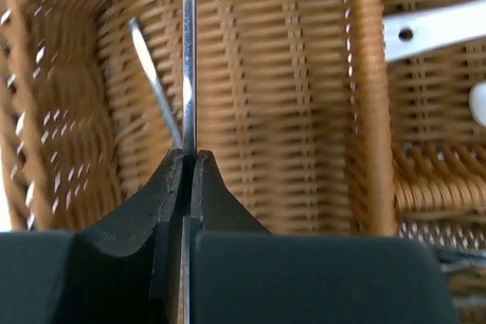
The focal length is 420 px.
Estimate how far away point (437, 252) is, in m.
0.180
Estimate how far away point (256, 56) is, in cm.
18.2
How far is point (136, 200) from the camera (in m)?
0.096
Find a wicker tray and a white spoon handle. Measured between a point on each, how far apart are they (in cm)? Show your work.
Wicker tray: pixel (330, 140), depth ≈ 18.2 cm
White spoon handle: pixel (413, 34), depth ≈ 16.8 cm
Offset in the image plane ≈ 5.3 cm
Depth offset = 18.2 − 16.8 = 1.4 cm
Straight-line distance = √(offset in the image plane² + depth offset²) = √(5.3² + 1.4²) = 5.5 cm
